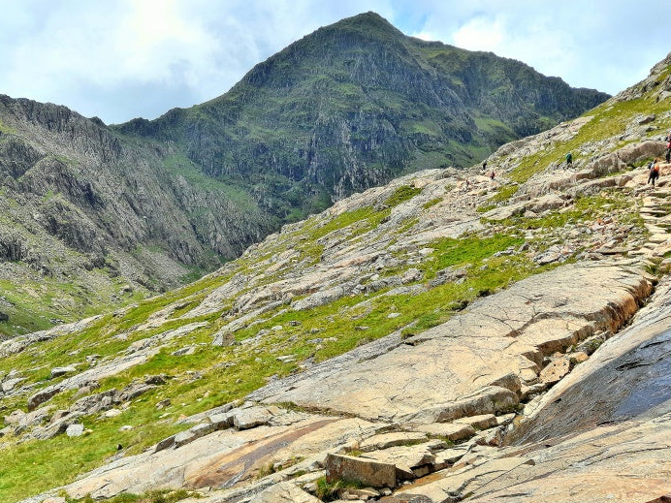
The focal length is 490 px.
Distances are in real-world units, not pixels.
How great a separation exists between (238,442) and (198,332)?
42821 millimetres

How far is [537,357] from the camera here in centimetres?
2401

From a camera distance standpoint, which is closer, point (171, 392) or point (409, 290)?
point (171, 392)

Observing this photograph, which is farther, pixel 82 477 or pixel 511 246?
pixel 511 246

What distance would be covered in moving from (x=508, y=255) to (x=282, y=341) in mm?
22204

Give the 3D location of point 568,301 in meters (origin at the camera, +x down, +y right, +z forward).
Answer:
(3.00, 13.06, 28.26)

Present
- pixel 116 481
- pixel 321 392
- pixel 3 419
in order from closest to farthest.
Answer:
1. pixel 116 481
2. pixel 321 392
3. pixel 3 419

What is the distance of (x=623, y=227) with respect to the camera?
1596 inches

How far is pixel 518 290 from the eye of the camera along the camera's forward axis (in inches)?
1263

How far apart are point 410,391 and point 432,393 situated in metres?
1.18

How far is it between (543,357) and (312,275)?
165ft

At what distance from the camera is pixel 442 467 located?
640 inches

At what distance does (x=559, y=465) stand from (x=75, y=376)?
56.7 m

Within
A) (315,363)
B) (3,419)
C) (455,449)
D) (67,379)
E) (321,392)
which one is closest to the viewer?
(455,449)

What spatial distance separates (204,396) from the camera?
111 feet

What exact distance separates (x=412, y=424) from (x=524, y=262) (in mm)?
25781

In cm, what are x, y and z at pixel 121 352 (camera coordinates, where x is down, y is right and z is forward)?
(1398, -2940, 6413)

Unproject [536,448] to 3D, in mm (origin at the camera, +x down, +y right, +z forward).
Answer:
(5907, 5950, 14374)

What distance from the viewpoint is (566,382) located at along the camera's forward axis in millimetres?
19290

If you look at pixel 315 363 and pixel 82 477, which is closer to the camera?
pixel 82 477

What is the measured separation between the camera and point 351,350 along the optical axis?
33.2 metres

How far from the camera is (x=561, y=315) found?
88.7 feet

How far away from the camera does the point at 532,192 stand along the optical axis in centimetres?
6792
